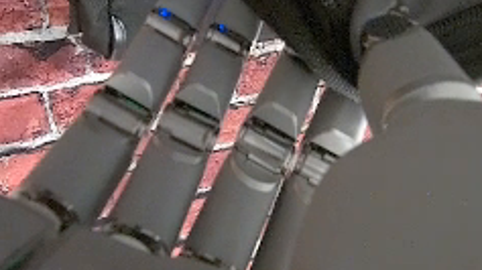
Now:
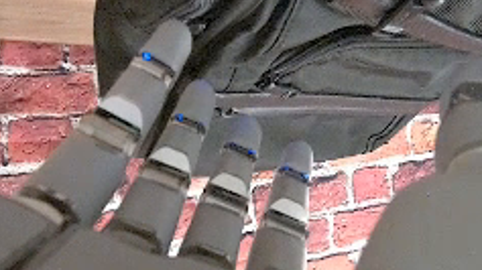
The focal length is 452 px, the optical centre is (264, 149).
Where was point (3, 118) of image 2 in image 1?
out of view
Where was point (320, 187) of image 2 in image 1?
hidden
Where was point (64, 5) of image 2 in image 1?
out of view
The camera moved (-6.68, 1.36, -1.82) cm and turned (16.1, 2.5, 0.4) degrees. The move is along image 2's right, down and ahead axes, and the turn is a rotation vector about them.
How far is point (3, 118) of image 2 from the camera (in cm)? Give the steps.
In image 1: out of view, so can't triangulate
Estimated depth ~ 62.9 cm
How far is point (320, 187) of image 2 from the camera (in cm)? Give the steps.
In image 1: hidden, so can't triangulate
Estimated depth ~ 83.4 cm
